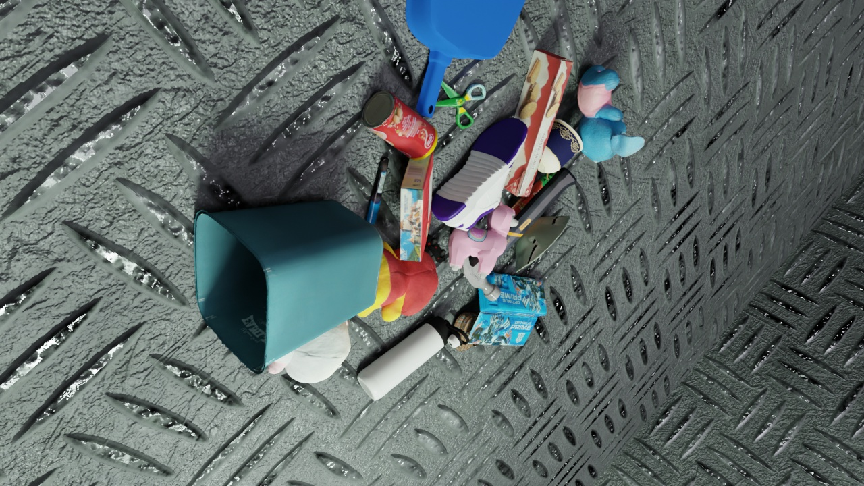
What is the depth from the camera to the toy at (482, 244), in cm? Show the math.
Opposite edges: (511, 208), (453, 270)
Real span parallel to the image plane ≈ 17.1 cm
Span in pixels = √((511 − 453)² + (270 − 208)²) = 85 px
Focal length ≈ 620 px
Depth = focal length × real span ÷ span in pixels = 620 × 17.1 ÷ 85 = 124.7 cm
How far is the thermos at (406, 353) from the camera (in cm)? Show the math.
Opposite edges: (362, 388), (454, 327)
Real span parallel to the image plane ≈ 23.2 cm
Span in pixels = √((454 − 362)² + (388 − 327)²) = 110 px
Depth = focal length × real span ÷ span in pixels = 620 × 23.2 ÷ 110 = 130.8 cm
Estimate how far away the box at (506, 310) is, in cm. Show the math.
Opposite edges: (478, 309), (546, 309)
Real span parallel to the image plane ≈ 16.0 cm
Span in pixels = 546 − 478 = 68 px
Depth = focal length × real span ÷ span in pixels = 620 × 16.0 ÷ 68 = 145.9 cm
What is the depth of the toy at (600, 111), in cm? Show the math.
Opposite edges: (589, 67), (625, 157)
Real span parallel to the image plane ≈ 19.5 cm
Span in pixels = √((625 − 589)² + (157 − 67)²) = 97 px
Depth = focal length × real span ÷ span in pixels = 620 × 19.5 ÷ 97 = 124.6 cm
